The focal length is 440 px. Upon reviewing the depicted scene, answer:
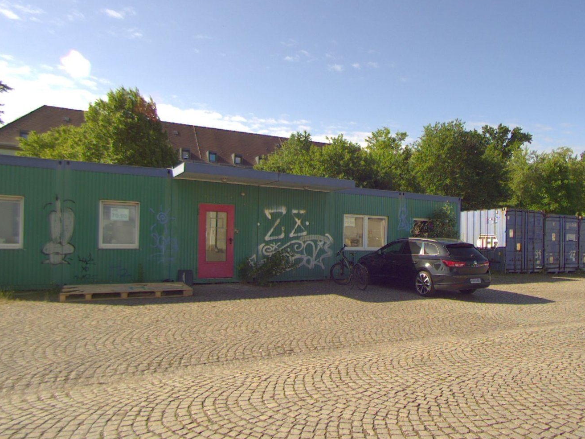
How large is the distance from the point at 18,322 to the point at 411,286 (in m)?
9.16

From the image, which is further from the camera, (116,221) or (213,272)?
(116,221)

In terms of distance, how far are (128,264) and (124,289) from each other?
191cm

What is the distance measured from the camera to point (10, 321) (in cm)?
752

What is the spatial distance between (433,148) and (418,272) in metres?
36.6

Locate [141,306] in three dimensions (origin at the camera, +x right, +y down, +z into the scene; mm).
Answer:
(-2883, 1625, 8799)

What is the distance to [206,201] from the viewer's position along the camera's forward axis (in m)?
12.6

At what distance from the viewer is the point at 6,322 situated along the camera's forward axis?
24.2 feet

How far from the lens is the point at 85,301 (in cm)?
944

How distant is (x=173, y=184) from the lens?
12.2m

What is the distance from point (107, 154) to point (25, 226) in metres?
24.3

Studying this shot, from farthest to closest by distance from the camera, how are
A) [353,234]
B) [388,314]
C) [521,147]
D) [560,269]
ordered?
[521,147] > [560,269] > [353,234] > [388,314]

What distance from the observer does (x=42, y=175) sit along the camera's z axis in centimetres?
1101

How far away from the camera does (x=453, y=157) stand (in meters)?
41.3

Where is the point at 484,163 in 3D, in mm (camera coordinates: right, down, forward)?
(20268, -5665, 44585)

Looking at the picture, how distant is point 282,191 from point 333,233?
2193mm

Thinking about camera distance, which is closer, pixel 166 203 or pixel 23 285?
pixel 23 285

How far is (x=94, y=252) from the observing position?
1143cm

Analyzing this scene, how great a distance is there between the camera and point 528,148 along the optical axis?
51.8 m

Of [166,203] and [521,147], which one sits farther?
[521,147]

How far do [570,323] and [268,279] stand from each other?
7738 mm

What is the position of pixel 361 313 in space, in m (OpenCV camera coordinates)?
(1.35, 1.76, 8.45)

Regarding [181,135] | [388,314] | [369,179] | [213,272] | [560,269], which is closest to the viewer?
[388,314]
